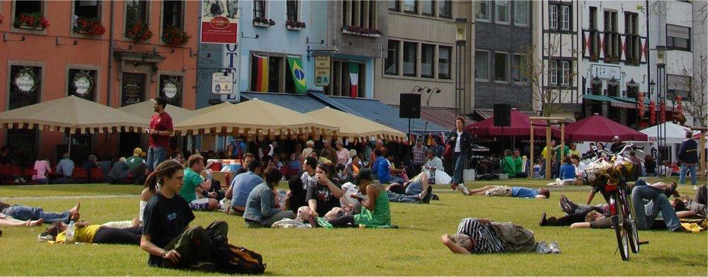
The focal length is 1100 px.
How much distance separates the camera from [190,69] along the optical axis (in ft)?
144

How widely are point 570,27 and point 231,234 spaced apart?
50077mm

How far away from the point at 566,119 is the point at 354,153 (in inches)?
1126

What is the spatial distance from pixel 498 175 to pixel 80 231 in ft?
97.5

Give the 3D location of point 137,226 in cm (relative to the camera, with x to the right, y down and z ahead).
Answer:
(-278, 113, 1409)

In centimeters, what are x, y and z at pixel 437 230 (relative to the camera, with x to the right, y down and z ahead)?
(128, 141, 1683)

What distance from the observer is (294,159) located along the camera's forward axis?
124 feet

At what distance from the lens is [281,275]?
11.0m

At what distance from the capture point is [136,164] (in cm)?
3109

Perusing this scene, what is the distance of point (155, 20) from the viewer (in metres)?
42.6

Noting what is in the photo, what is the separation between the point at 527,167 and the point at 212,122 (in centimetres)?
2059

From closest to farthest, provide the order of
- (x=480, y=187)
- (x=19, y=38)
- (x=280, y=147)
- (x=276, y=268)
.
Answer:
(x=276, y=268) → (x=480, y=187) → (x=19, y=38) → (x=280, y=147)

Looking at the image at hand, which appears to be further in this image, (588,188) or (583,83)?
(583,83)

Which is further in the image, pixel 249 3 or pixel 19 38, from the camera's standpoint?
pixel 249 3

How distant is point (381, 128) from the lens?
38438 millimetres

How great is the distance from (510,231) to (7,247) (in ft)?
20.0

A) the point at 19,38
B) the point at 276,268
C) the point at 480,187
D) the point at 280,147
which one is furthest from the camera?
the point at 280,147

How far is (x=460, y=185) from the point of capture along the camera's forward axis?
2786 cm

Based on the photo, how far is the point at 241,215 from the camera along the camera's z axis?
19.2 metres

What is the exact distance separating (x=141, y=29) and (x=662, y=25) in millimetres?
40084

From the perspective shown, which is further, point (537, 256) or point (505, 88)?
point (505, 88)

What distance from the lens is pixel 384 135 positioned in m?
38.7

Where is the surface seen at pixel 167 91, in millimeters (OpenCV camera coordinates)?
(-7310, -1831, 43000)
